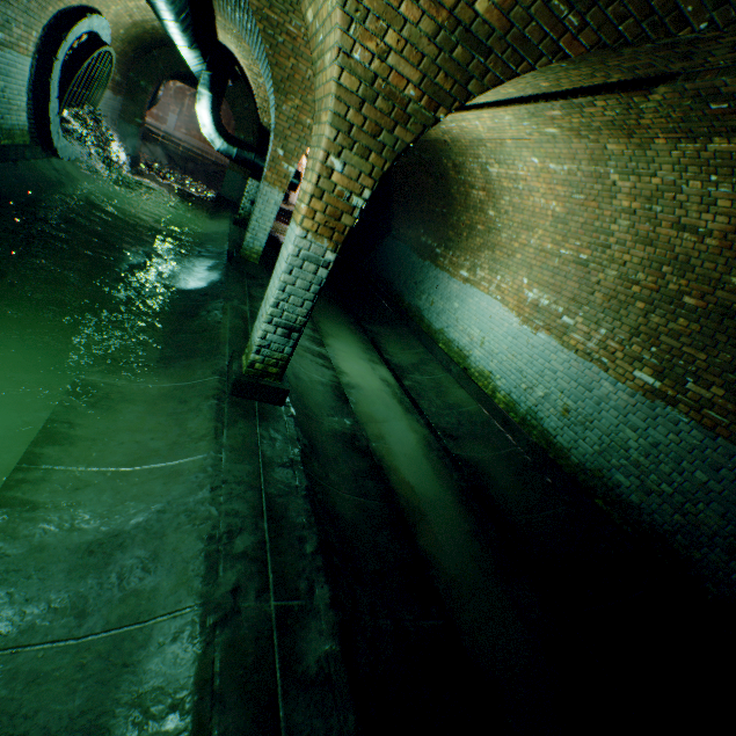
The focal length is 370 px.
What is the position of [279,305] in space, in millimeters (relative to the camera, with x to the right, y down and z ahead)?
(-887, -630, 3728)

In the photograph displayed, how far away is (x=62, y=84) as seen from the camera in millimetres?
8095

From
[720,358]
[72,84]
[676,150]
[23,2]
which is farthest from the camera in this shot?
[72,84]

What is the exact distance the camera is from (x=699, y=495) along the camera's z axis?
14.3 feet

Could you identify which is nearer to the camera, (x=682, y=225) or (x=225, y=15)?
(x=682, y=225)

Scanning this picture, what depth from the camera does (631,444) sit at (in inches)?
202

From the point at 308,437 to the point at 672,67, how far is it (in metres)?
4.70

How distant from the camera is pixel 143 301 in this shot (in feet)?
18.4

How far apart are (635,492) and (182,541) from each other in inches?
213

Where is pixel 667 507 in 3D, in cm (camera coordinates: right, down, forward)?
(371, 173, 461)

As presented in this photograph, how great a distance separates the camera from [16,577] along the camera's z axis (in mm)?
2117

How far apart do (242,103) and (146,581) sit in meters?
17.2

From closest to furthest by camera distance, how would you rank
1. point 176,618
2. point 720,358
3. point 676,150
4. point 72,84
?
point 176,618 < point 676,150 < point 720,358 < point 72,84

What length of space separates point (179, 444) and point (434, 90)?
3.59 metres

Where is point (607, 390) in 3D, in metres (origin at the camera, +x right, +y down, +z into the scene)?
(3.59, 0.33, 5.56)

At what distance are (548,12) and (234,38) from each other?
9490mm

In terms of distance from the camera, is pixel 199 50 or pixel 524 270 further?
pixel 199 50

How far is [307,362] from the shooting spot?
630cm

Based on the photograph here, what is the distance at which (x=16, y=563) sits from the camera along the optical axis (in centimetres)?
217

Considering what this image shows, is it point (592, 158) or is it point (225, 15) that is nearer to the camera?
point (592, 158)

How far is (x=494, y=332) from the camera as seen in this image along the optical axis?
7.87 metres

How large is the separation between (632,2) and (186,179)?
2948 centimetres

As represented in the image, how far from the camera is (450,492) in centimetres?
519
